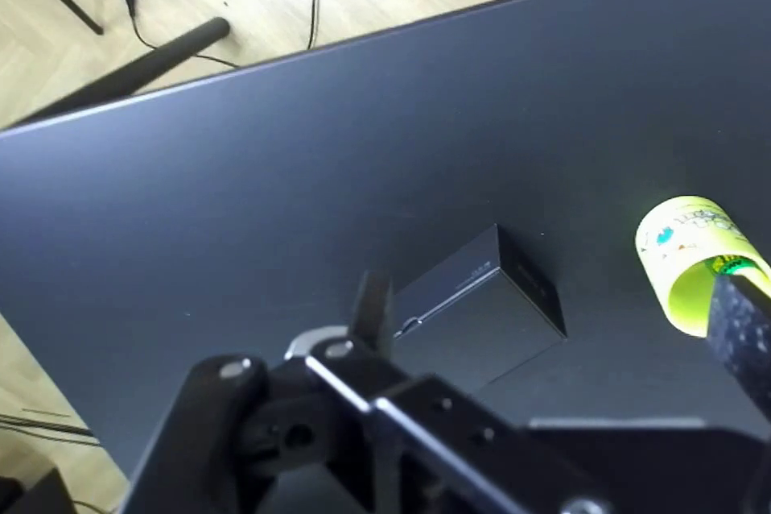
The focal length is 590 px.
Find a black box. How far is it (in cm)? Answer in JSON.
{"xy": [478, 313], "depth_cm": 51.9}
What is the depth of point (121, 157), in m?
0.539
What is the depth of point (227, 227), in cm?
57.4
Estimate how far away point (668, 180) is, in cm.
53.6
